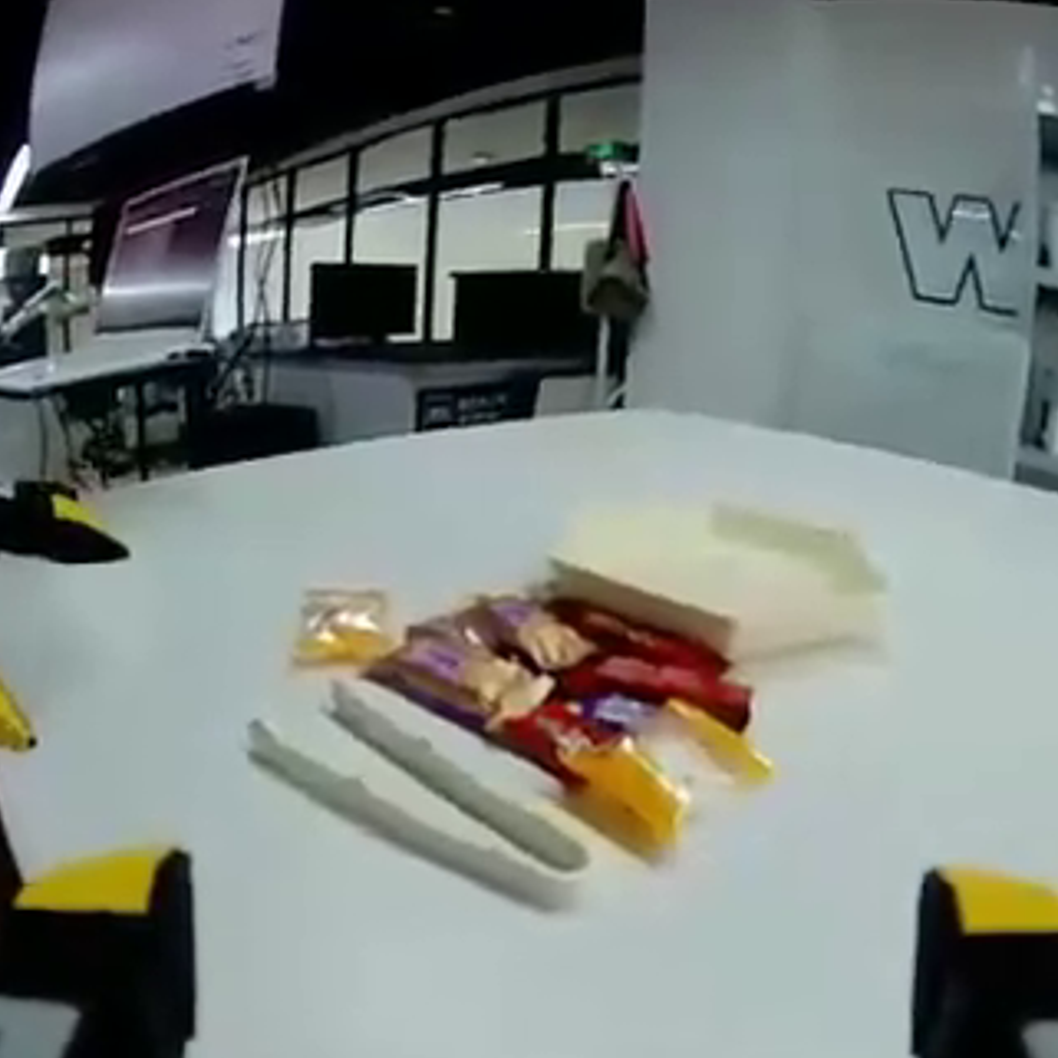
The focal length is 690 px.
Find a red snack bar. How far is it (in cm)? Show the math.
Pixel: (617, 677)
Edges: (573, 670), (751, 705)
Apparent span = sqrt((751 - 573)**2 + (705 - 670)**2) = 181 px
Physical span ~ 8.0 cm
Depth = focal length * physical span / apparent span = 690 * 8.0 / 181 = 30.5 cm
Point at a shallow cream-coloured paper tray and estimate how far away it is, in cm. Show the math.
Pixel: (749, 581)
Edges: (557, 544), (883, 614)
Apparent span = sqrt((883 - 557)**2 + (614 - 544)**2) = 333 px
Physical span ~ 19.4 cm
Depth = focal length * physical span / apparent span = 690 * 19.4 / 333 = 40.2 cm
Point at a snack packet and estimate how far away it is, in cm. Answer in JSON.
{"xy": [347, 631], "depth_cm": 33.1}
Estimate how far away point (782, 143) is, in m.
2.270
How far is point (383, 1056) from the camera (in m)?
0.135
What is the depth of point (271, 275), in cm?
504.1
